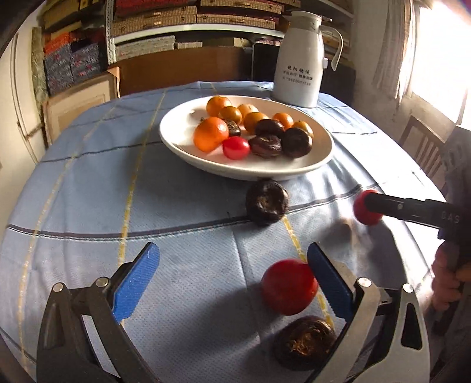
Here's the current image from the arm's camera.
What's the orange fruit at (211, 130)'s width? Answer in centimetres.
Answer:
Around 4.4 cm across.
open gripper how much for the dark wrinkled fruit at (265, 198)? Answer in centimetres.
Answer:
Roughly 3.9 cm.
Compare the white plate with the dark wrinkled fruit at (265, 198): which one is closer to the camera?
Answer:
The dark wrinkled fruit is closer to the camera.
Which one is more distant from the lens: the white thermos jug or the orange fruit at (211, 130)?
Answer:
Farther: the white thermos jug
